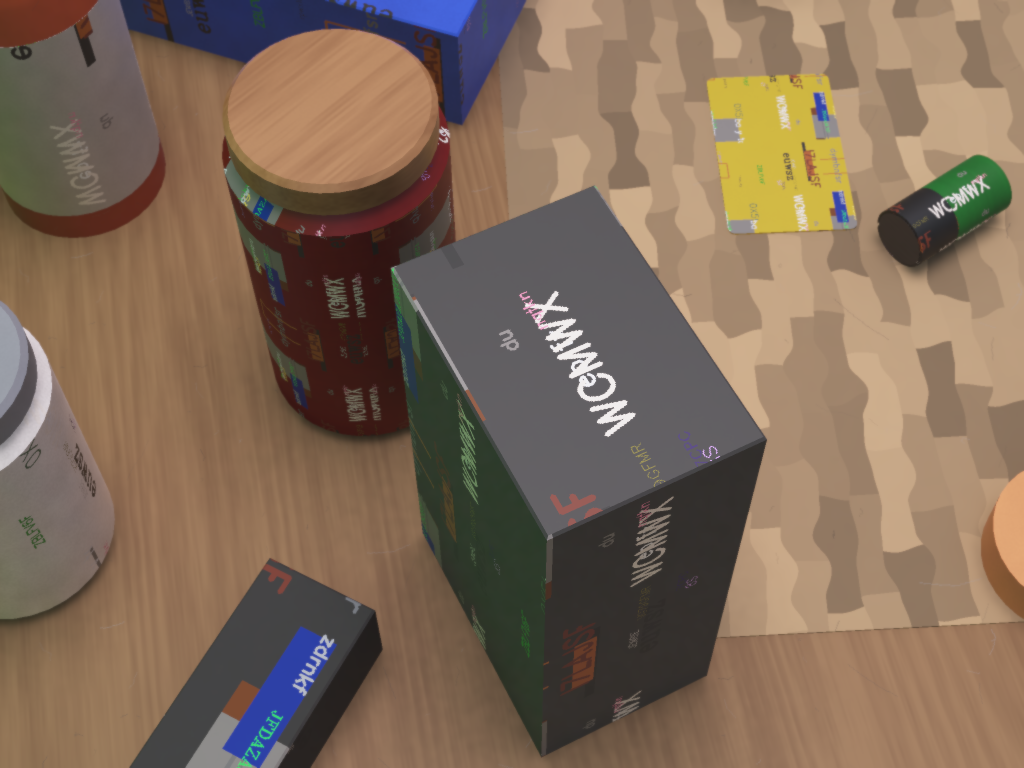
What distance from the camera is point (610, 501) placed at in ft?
1.374

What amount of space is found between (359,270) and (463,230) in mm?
154

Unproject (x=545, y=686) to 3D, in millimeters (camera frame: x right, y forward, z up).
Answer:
(10, 501, -93)

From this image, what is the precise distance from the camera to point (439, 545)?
22.71 inches

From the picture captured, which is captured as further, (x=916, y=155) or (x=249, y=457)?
(x=916, y=155)

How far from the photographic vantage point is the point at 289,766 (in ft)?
1.747

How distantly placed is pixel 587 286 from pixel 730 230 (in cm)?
23.3

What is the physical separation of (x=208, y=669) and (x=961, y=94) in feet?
1.349

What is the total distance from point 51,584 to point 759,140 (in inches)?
13.61

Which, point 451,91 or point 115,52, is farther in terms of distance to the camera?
point 451,91

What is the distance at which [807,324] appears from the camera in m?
0.650

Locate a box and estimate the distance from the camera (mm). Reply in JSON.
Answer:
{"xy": [573, 462], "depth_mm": 425}

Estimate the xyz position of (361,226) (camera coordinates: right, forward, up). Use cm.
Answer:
(-4.7, 51.2, 5.0)

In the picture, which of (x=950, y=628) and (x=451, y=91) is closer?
(x=950, y=628)

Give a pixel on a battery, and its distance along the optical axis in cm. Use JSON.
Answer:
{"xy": [944, 210], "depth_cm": 64.9}

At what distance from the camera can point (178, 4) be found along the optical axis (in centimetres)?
70.8

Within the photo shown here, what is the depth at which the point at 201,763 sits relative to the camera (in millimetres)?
521

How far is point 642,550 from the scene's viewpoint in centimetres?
45.0

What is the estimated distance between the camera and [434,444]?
506 mm
